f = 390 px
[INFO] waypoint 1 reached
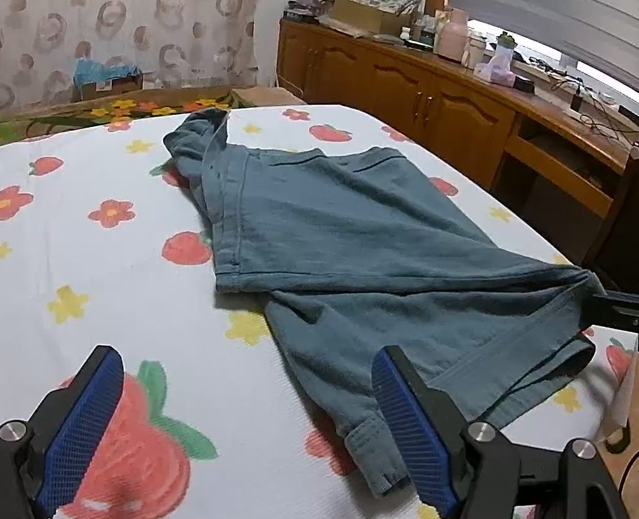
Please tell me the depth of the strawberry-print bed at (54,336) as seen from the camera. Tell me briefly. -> Somewhere near 6.4 inches.
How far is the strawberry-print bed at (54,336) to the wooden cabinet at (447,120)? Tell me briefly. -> ~59.0 inches
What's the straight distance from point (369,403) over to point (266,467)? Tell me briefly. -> About 2.0 inches.
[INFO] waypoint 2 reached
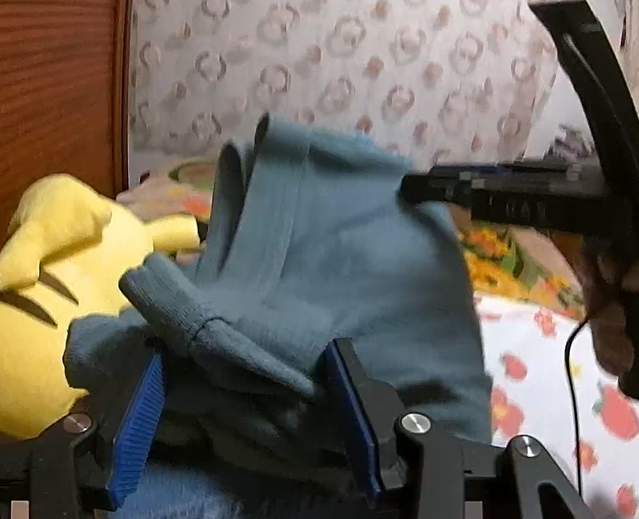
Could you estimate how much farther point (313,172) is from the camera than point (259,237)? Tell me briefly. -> Roughly 1.3 inches.
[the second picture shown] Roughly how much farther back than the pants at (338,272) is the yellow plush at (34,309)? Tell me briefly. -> About 5.3 inches.
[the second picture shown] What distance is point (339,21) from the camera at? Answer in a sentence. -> I'd estimate 63.9 inches.
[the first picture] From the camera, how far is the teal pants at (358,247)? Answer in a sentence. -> Its depth is about 9.9 inches.
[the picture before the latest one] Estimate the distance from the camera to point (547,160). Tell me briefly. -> Roughly 44.2 inches from the viewpoint.
